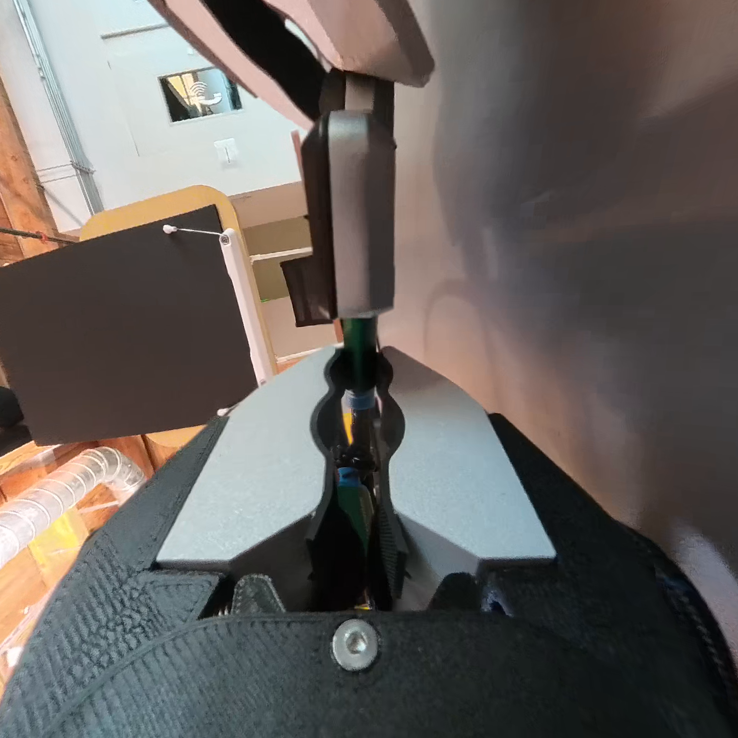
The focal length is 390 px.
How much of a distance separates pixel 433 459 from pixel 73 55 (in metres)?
5.819

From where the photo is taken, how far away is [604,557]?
63 millimetres

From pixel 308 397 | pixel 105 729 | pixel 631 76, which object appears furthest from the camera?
pixel 308 397

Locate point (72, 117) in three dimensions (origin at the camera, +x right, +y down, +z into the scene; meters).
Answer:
(-3.075, -2.594, 4.040)

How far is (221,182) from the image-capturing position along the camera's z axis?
14.339ft

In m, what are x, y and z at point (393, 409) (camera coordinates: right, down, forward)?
(0.006, 0.010, 0.098)

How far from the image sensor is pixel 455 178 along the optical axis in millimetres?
139

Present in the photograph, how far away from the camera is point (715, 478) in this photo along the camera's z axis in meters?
0.061

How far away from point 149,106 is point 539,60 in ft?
17.684

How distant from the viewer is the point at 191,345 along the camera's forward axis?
538 mm

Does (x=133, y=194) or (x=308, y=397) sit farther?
(x=133, y=194)

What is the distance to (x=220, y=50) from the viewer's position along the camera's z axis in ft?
0.444

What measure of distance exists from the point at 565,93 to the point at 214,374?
1.752 ft

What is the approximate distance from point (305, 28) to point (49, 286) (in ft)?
2.133

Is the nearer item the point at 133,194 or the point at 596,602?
the point at 596,602

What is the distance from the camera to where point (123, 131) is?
162.83 inches

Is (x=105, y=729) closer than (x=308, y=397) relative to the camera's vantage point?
Yes

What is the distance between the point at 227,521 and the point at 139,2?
18.976 feet

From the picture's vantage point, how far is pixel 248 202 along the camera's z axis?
4753mm

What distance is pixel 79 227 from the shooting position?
4.267 metres

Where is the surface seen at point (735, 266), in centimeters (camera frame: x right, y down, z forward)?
(4.7, -1.3, 5.2)

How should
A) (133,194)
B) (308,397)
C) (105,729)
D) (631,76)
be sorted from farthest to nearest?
(133,194) → (308,397) → (631,76) → (105,729)
